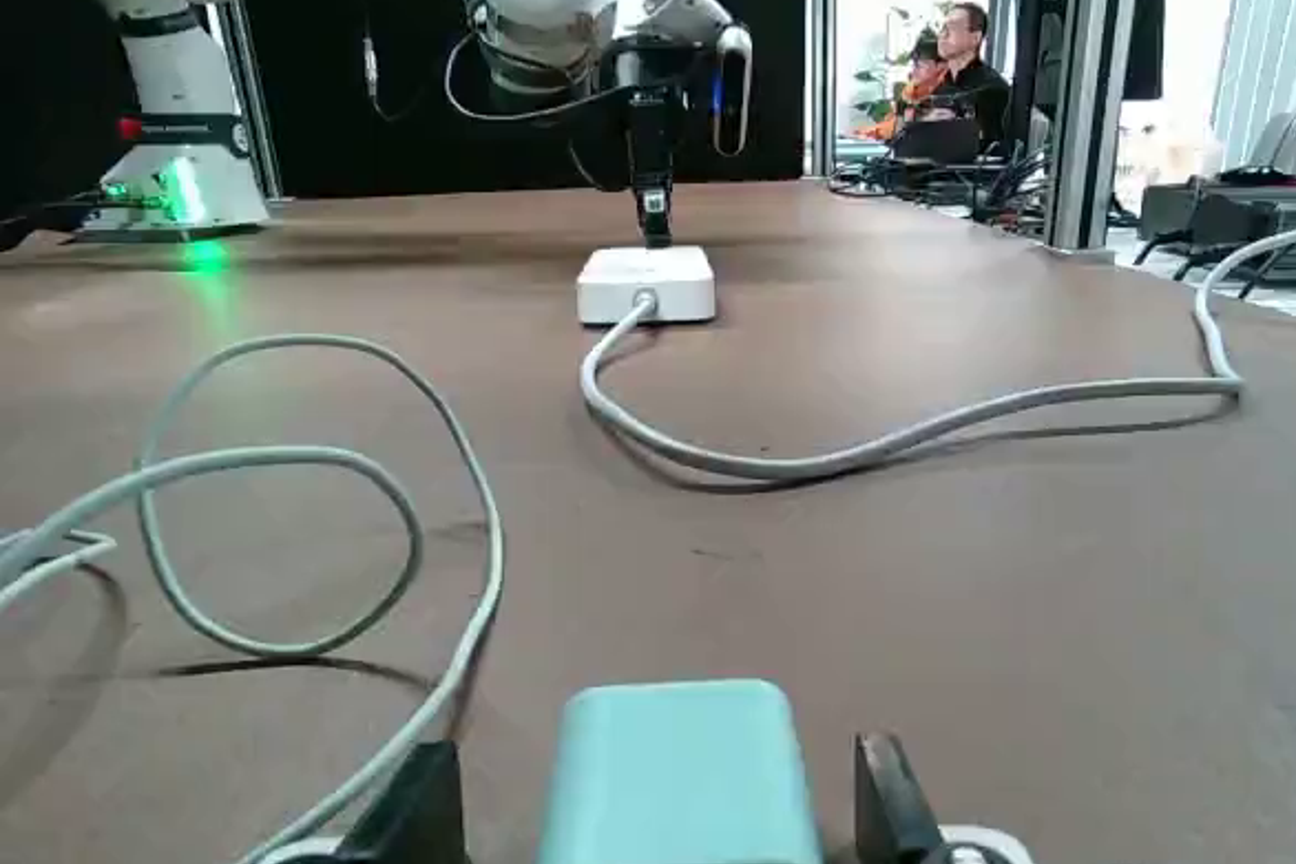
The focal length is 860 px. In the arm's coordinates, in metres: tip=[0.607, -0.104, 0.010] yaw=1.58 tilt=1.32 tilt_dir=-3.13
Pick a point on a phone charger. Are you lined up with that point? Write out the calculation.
Phone charger: pixel (682, 809)
Where the gripper would land, going straight down: (663, 760)
Error right in the picture ≈ 0.005 m
Error up in the picture ≈ -0.029 m
Picture right, in the arm's axes = (cos(yaw), sin(yaw)) = (cos(1.58), sin(1.58)) = (-0.009, 1.000)
Picture up, in the arm's axes = (-sin(yaw), cos(yaw)) = (-1.000, -0.009)
Move = error right × picture right + error up × picture up = 0.005 × (-0.009, 1.000) + (-0.029) × (-1.000, -0.009) = (0.029, 0.005) m
Target = tip + move = (0.607, -0.104) + (0.029, 0.005) = (0.636, -0.099) m
Distance to move = √(0.029² + 0.005²) = 0.029 m
Lined up (within 0.02 m)? 0.029 ≥ 0.02, so no
